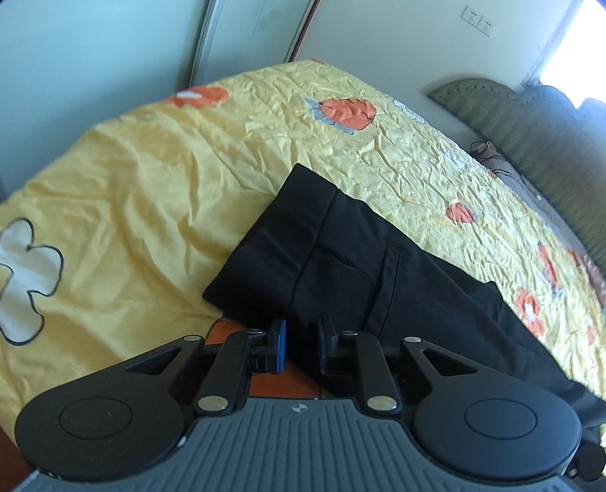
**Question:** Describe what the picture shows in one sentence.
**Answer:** A black garment lies on a bed with a yellow patterned cover, with a gripper in the foreground and a padded headboard at the upper right.

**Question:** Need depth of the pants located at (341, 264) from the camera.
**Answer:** About 222 millimeters.

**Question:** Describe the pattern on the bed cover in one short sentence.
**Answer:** It has white and orange-red shapes scattered over a yellow background.

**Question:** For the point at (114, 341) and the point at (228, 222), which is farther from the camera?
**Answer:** The point at (228, 222).

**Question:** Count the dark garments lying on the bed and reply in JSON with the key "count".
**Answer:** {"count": 1}

